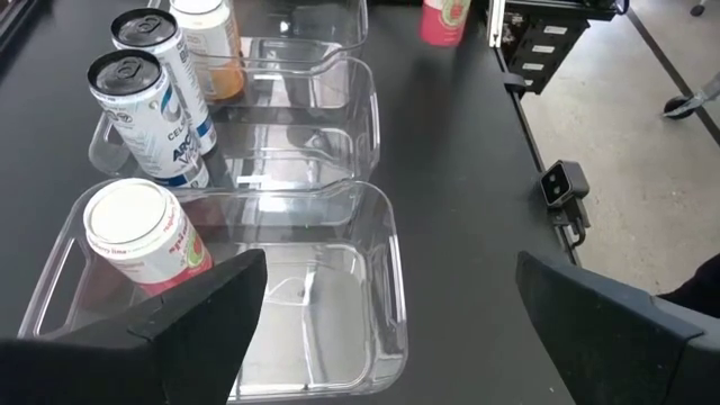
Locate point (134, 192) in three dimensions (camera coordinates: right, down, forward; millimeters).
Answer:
(-169, -10, 268)

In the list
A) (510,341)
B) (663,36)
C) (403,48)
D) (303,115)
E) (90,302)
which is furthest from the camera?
(663,36)

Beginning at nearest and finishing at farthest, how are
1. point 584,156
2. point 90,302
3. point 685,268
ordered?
point 90,302, point 685,268, point 584,156

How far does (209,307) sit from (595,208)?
5.854 ft

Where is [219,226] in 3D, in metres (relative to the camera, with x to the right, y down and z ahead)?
(-0.152, 0.021, 0.386)

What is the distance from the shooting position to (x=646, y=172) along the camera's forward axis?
1.680 m

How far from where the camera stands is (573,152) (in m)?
1.696

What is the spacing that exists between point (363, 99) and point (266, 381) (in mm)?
301

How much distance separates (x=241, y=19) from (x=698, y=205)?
1997 millimetres

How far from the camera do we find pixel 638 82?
2048mm

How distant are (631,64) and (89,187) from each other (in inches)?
105.97

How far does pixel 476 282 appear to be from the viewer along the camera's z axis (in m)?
0.389

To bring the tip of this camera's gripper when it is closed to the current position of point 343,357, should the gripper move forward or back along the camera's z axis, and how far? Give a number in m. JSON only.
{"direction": "forward", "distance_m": 0.228}

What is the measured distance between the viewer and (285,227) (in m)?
0.397

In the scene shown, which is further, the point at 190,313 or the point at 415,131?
the point at 415,131

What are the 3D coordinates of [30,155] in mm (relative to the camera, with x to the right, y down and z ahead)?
(-384, -59, 417)

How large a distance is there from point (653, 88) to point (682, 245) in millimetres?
1040

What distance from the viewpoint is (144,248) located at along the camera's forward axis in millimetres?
254

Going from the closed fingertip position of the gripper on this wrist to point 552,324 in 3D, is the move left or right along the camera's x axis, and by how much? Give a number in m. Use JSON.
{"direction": "right", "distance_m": 0.037}

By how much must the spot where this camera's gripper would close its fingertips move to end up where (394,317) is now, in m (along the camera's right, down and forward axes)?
(0.014, 0.065, 0.167)

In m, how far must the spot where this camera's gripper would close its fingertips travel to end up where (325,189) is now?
0.224

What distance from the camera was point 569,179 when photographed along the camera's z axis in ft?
1.377

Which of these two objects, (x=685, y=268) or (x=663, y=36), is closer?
(x=685, y=268)

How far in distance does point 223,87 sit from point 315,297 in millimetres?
300

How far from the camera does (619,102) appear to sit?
76.06 inches

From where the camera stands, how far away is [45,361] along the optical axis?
40 mm

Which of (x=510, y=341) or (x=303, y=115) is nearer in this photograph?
(x=510, y=341)
